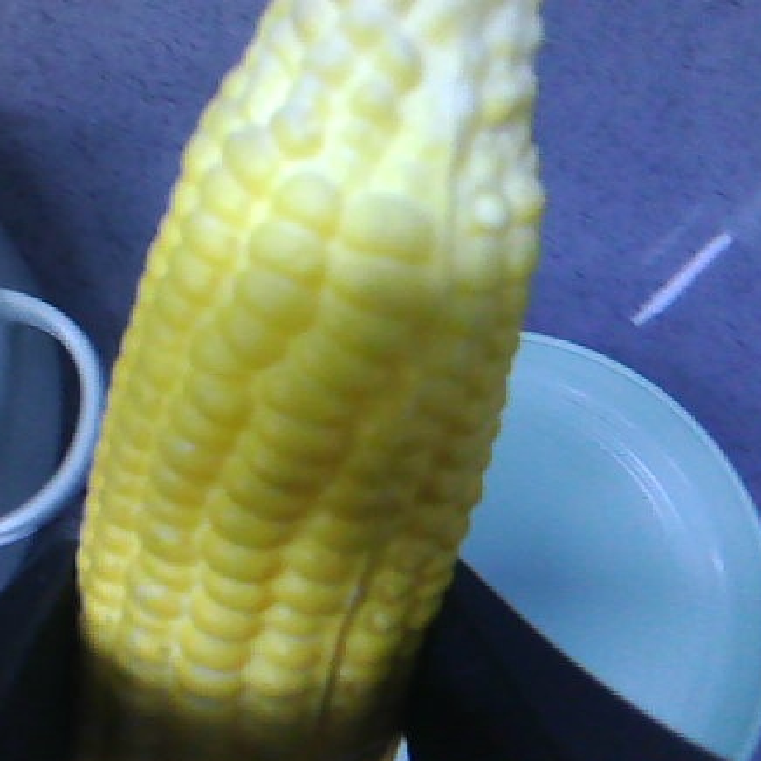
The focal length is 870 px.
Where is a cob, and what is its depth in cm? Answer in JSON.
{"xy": [323, 335], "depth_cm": 8.0}
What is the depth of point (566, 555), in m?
0.33
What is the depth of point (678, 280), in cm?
37.6
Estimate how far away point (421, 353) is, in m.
0.08
